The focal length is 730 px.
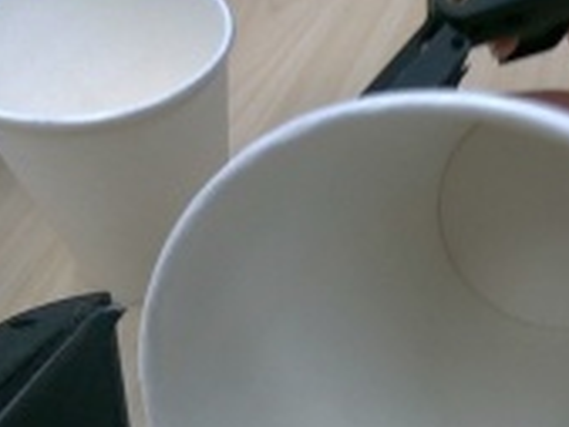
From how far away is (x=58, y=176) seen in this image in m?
0.211

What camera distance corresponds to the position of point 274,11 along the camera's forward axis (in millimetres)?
382

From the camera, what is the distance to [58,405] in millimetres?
78

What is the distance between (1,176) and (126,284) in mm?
87

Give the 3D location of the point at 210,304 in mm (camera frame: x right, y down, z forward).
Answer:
(-10, 13, 105)

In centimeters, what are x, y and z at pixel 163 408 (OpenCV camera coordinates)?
(-1.6, 2.6, 10.1)

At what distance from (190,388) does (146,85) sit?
0.164 meters

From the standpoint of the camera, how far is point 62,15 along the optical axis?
0.789 feet

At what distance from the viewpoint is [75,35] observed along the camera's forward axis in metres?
0.244

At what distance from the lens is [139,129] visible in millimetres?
198

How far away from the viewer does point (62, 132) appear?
0.640ft

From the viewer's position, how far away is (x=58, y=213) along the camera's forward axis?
0.229 meters

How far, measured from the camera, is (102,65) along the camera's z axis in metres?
0.249

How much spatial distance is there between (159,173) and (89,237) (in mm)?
36

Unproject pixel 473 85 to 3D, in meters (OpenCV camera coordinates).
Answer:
(0.088, -0.060, 0.334)

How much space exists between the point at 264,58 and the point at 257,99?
0.030 metres

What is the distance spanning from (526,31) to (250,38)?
221 mm
